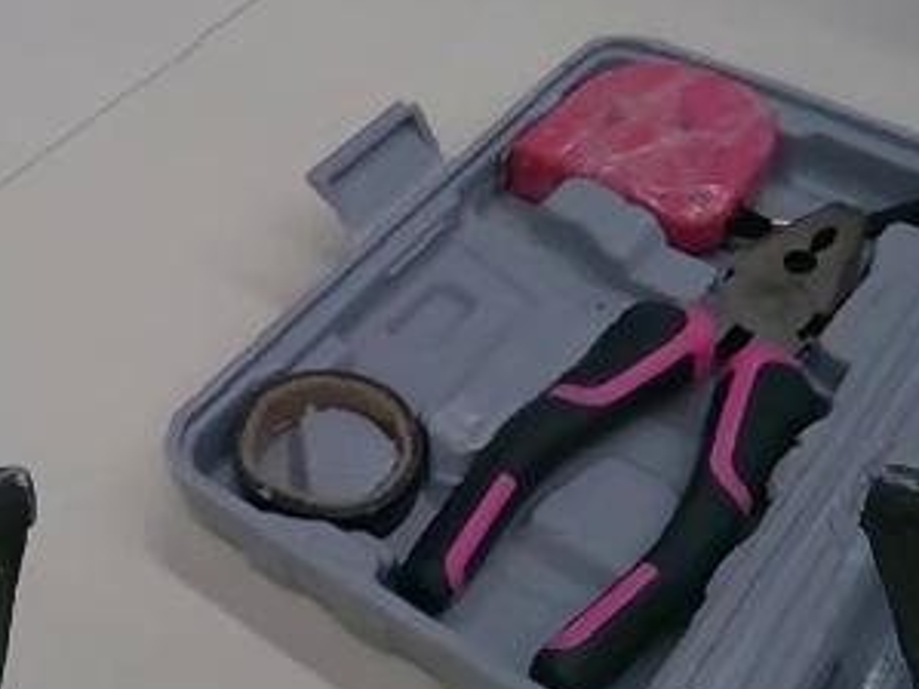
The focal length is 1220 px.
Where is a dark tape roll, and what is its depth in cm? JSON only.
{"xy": [296, 395], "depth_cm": 27.2}
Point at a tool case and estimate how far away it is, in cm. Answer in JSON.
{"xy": [468, 293], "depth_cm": 29.7}
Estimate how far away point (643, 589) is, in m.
0.227
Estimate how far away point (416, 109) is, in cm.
30.8
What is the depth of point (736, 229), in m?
0.306
